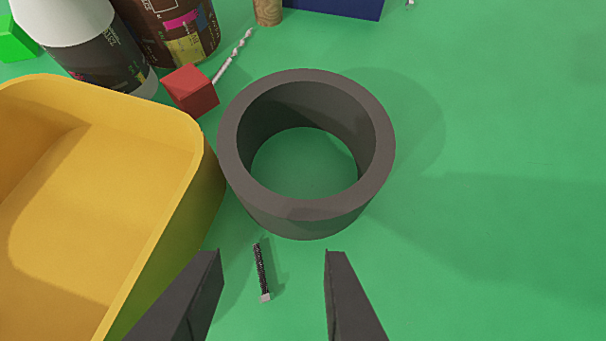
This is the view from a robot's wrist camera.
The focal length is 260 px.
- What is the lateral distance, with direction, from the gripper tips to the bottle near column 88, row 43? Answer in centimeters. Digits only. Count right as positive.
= -11.7
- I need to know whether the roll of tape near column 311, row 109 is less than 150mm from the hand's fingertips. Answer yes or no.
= yes
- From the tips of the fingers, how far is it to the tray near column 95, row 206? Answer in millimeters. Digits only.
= 144
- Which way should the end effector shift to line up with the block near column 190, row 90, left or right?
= left
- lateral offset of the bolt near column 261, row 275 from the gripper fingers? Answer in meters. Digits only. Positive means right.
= -0.013
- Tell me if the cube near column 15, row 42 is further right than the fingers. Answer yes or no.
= no
